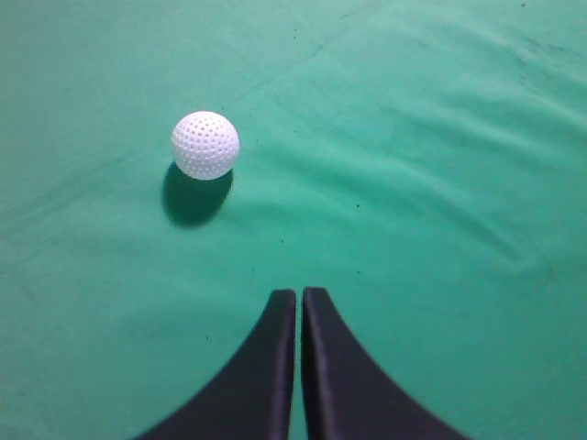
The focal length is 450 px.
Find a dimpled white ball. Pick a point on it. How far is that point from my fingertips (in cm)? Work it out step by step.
Where the fingertips would meet: at (302, 323), depth ≈ 12.0 cm
Dimpled white ball: at (204, 137), depth ≈ 24.9 cm
Ahead = object depth - fingertip depth = 24.9 - 12.0 = 12.9 cm
Right of the fingertips ≈ -5.1 cm
Down from the fingertips ≈ -6.9 cm
Distance = sqrt(ahead^2 + right^2 + down^2) = sqrt(12.9^2 + (-5.1)^2 + (-6.9)^2) = 15.5 cm
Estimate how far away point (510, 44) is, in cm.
32.3
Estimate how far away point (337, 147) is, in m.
0.292
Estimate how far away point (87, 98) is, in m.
0.290
